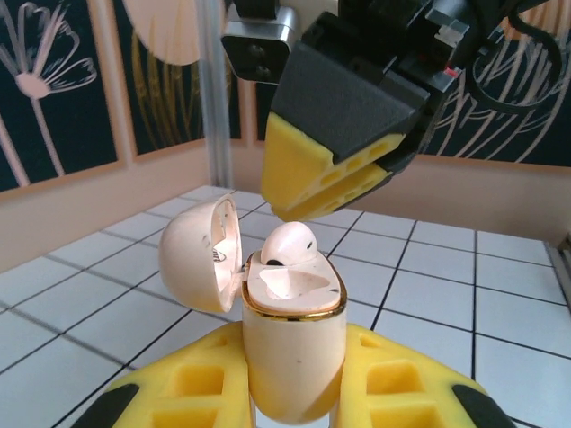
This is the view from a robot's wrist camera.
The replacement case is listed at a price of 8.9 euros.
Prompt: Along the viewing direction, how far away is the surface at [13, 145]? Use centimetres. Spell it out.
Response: forty-nine centimetres

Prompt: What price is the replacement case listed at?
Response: The replacement case is listed at 8.9 euros.

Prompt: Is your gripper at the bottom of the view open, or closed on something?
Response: It is closed on the small case.

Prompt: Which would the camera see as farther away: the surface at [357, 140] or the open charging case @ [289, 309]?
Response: the surface at [357, 140]

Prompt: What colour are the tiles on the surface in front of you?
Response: White

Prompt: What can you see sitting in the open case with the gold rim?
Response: An earbud

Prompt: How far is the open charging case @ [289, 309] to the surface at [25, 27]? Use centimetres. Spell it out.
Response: sixty-one centimetres

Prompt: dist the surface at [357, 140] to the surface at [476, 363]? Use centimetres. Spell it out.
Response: thirty-one centimetres

